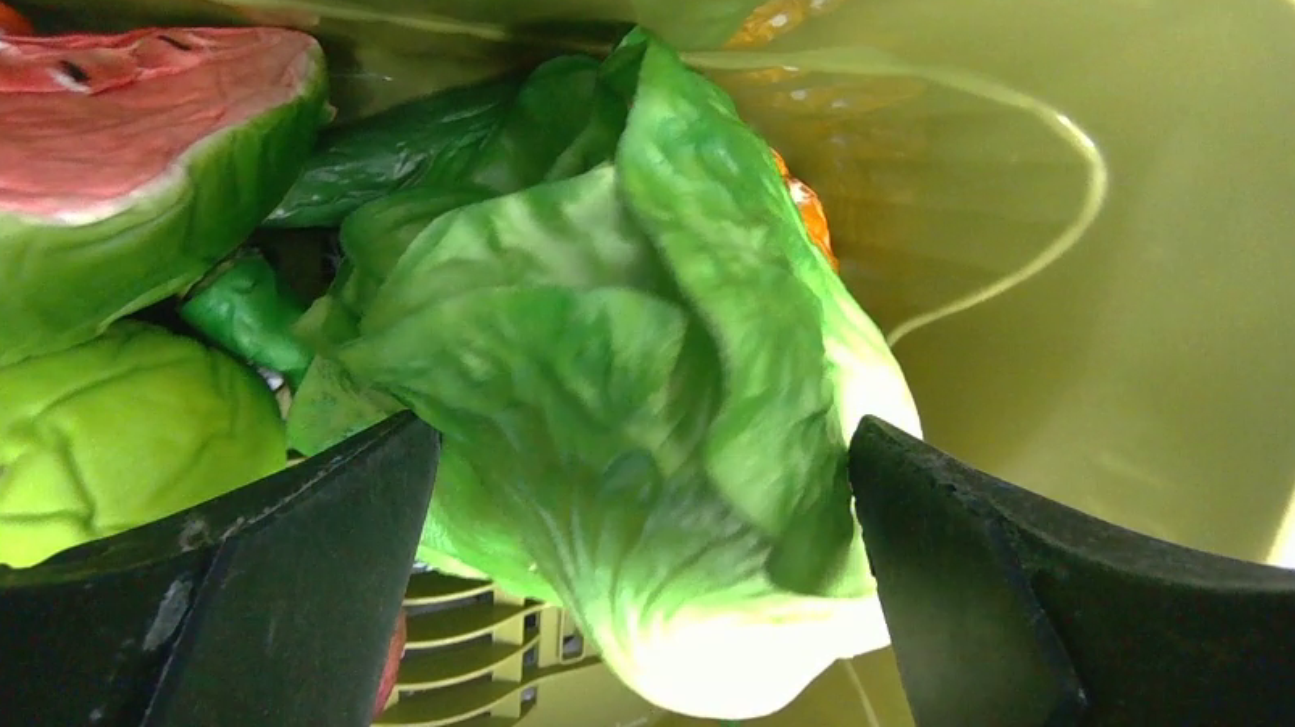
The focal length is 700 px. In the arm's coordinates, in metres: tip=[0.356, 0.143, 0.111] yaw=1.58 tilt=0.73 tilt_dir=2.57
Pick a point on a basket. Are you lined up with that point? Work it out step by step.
Basket: at (1137, 276)
Where the gripper would land if it went straight down: (637, 434)
Gap right in the image ≈ 0.097 m
Gap up in the image ≈ 0.034 m
Image right, in the arm's axes = (cos(yaw), sin(yaw)) = (cos(1.58), sin(1.58)) = (-0.009, 1.000)
Image up, in the arm's axes = (-sin(yaw), cos(yaw)) = (-1.000, -0.009)
Move = gap right × image right + gap up × image up = 0.097 × (-0.009, 1.000) + 0.034 × (-1.000, -0.009) = (-0.035, 0.097) m
Target = tip + move = (0.356, 0.143) + (-0.035, 0.097) = (0.321, 0.240) m
Distance to move = √((-0.035)² + 0.097²) = 0.103 m
Lined up (within 0.02 m)? 0.103 ≥ 0.02, so no
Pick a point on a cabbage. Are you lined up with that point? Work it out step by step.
Cabbage: at (621, 324)
Where the gripper would land if it went straight down: (637, 434)
Gap right in the image ≈ -0.012 m
Gap up in the image ≈ 0.030 m
Image right, in the arm's axes = (cos(yaw), sin(yaw)) = (cos(1.58), sin(1.58)) = (-0.009, 1.000)
Image up, in the arm's axes = (-sin(yaw), cos(yaw)) = (-1.000, -0.009)
Move = gap right × image right + gap up × image up = -0.012 × (-0.009, 1.000) + 0.030 × (-1.000, -0.009) = (-0.030, -0.012) m
Target = tip + move = (0.356, 0.143) + (-0.030, -0.012) = (0.326, 0.131) m
Distance to move = √((-0.030)² + (-0.012)²) = 0.032 m
Lined up (within 0.02 m)? 0.032 ≥ 0.02, so no
